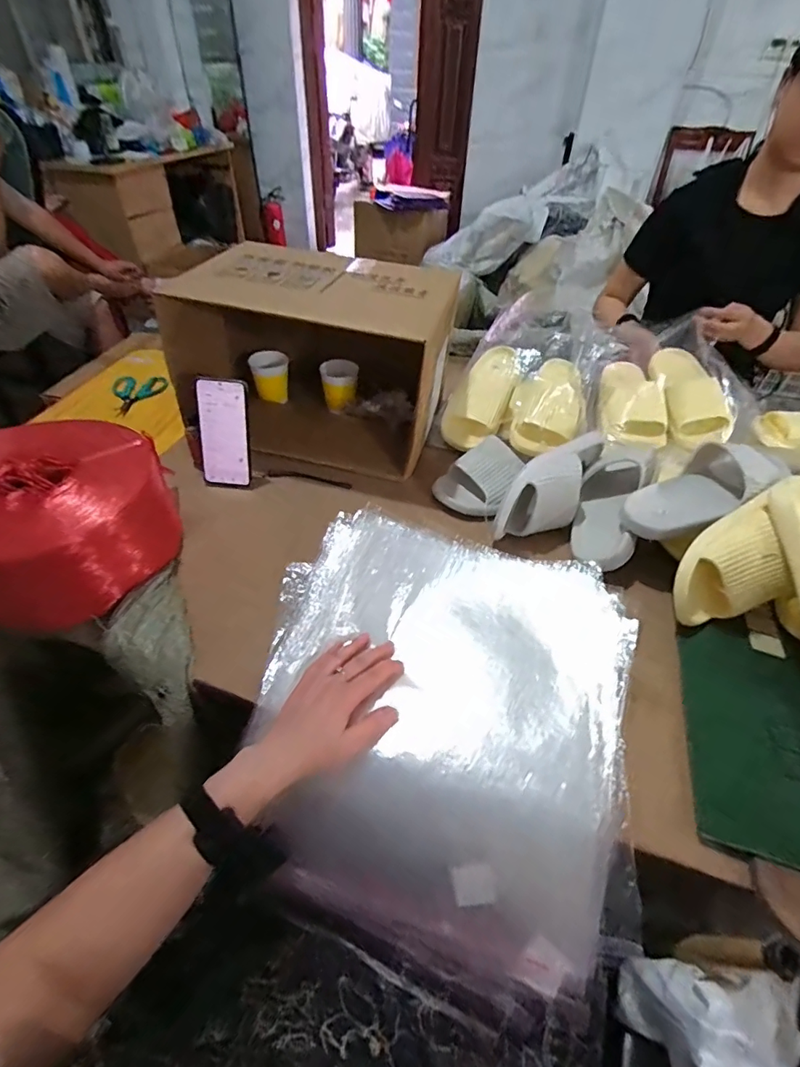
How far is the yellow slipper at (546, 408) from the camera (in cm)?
85.0
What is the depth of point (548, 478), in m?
0.678
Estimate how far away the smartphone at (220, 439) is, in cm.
72.2
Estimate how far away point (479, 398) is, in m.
0.839
